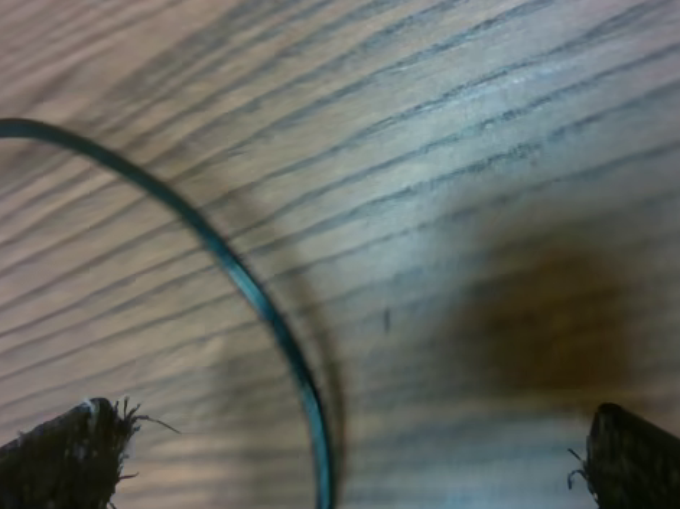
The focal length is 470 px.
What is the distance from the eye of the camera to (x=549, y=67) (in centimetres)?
10.2

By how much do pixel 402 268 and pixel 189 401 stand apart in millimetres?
75

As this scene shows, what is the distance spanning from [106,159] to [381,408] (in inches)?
4.25

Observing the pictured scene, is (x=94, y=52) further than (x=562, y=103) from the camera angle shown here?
Yes

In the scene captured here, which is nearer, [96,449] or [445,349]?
[96,449]

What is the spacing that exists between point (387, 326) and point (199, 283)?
5.5 centimetres

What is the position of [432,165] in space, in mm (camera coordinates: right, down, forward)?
(22, -21, 111)

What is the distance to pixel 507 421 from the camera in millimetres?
110

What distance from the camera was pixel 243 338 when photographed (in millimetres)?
131

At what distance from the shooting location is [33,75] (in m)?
0.150

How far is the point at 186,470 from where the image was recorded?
141 mm

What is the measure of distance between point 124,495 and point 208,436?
0.039m

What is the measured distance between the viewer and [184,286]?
137 millimetres

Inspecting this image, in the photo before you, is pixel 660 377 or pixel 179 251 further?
pixel 179 251

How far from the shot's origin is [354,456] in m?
0.123

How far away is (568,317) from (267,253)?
0.076m

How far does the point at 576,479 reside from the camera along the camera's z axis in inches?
4.15

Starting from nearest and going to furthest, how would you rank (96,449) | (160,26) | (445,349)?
1. (96,449)
2. (445,349)
3. (160,26)

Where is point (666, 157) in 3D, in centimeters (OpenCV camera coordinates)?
(6.9, -2.1, 9.5)

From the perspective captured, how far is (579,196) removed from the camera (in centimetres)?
10.1

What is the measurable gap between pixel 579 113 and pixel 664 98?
0.66 inches

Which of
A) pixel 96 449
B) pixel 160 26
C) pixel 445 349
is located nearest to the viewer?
pixel 96 449

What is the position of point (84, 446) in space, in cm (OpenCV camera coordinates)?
(-4.3, 3.2, 8.0)
